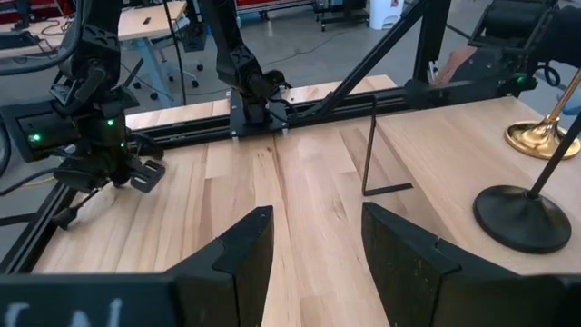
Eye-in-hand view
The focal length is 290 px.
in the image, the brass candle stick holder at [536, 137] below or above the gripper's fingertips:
above
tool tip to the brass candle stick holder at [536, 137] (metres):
0.33
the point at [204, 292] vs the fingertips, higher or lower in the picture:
lower
